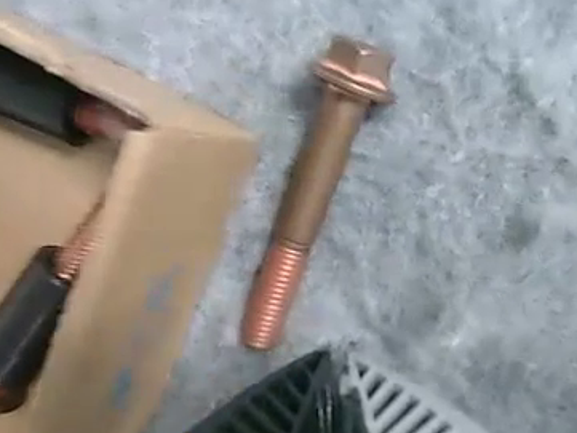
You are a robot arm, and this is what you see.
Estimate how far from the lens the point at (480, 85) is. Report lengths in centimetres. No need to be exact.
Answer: 15 centimetres
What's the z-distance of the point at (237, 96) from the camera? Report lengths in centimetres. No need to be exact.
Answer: 17 centimetres
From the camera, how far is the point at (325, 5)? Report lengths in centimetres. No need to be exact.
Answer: 16 centimetres
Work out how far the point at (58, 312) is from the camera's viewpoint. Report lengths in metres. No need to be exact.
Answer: 0.18 metres
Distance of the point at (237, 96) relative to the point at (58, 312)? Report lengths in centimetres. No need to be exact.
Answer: 7 centimetres
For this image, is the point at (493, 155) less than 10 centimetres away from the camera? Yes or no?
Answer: No
